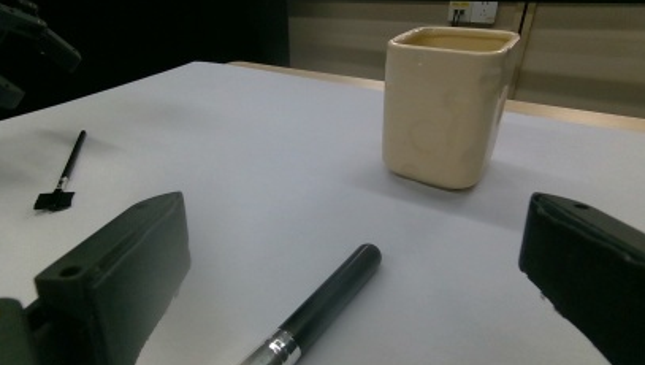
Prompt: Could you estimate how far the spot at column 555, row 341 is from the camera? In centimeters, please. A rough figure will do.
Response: 17 centimeters.

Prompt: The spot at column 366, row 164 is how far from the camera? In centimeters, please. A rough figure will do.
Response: 32 centimeters.

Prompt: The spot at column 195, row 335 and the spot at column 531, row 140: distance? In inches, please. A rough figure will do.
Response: 13 inches.

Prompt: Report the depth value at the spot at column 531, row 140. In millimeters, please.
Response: 343 millimeters.

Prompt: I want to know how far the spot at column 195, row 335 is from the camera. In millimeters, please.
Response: 182 millimeters.

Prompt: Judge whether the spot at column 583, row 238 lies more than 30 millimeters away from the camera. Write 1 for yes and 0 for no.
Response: 1

